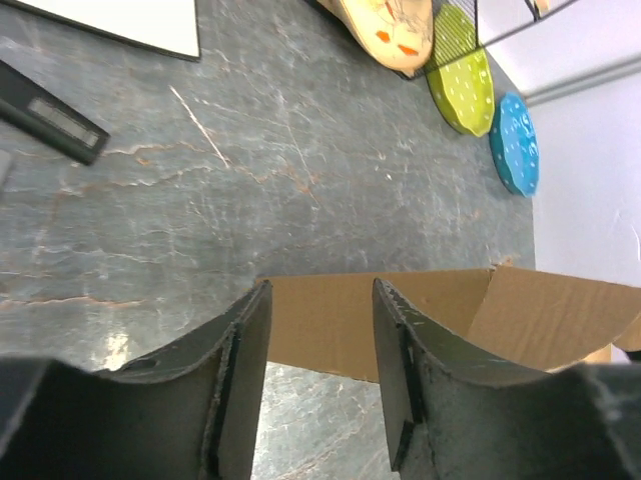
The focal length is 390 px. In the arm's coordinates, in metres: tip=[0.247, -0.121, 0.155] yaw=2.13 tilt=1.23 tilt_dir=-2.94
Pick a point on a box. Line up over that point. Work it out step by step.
Box: pixel (548, 322)
Spot straight below the gripper: (162, 302)
Offset right in the image: about 0.061 m
Offset up in the image: about -0.012 m
Image right, in the arm's axes = (cos(yaw), sin(yaw)) = (cos(2.13), sin(2.13)) = (-0.531, 0.848)
Image up, in the arm's axes = (-sin(yaw), cos(yaw)) = (-0.848, -0.531)
Move = offset right * image right + offset up * image up = 0.061 * (-0.531, 0.848) + (-0.012) * (-0.848, -0.531) = (-0.022, 0.058) m
New position = tip + move = (0.247, -0.121) + (-0.022, 0.058) = (0.225, -0.063) m
Length of the move = sqrt((-0.022)^2 + 0.058^2) = 0.062 m
Lined up before moving (within 0.02 m)? 0.062 >= 0.02, so no
